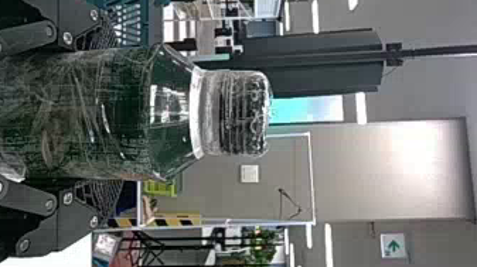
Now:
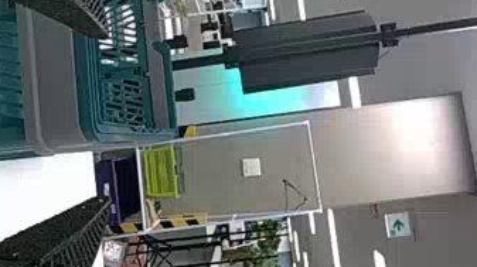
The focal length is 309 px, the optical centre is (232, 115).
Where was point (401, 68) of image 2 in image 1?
[408, 88]
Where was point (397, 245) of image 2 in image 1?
[391, 266]
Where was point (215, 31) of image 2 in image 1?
[229, 37]
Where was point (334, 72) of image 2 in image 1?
[339, 87]
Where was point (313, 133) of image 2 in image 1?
[313, 146]
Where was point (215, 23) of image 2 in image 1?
[229, 29]
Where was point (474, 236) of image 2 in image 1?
[469, 264]
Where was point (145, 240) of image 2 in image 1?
[138, 237]
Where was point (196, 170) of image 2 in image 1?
[194, 171]
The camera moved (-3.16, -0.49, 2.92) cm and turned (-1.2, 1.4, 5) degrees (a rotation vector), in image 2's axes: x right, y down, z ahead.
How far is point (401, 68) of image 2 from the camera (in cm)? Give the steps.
Match in image 1: (408, 88)
Lens distortion: small
With the camera's turn undone = (408, 88) rotated by (1.2, -1.4, -5) degrees = (395, 67)
Disparity in x = 395 - 401 = -6 px, too small to triangulate
Depth ≈ 282.8 cm
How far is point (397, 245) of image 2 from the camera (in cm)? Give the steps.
Match in image 1: (391, 266)
Lens distortion: small
With the camera's turn undone = (391, 266) rotated by (1.2, -1.4, -5) degrees = (392, 243)
Disparity in x = 392 - 397 = -5 px, too small to triangulate
Depth ≈ 309.5 cm
